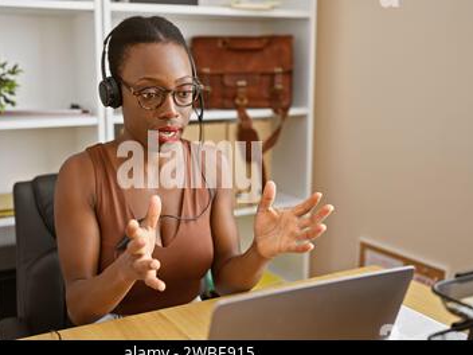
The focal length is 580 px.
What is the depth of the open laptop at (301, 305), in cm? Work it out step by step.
Endpoints: (208, 332), (403, 301)
Actual size ≈ 22.9 cm
Size in pixels = √((403 - 208)² + (332 - 301)²) = 197 px
Distance from the camera = focal length · actual size / size in pixels = 580 · 22.9 / 197 = 67.4 cm
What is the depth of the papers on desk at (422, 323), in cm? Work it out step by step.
Endpoints: (399, 310), (466, 339)
Actual size ≈ 12.2 cm
Size in pixels = √((466 - 399)² + (339 - 310)²) = 73 px
Distance from the camera = focal length · actual size / size in pixels = 580 · 12.2 / 73 = 96.9 cm
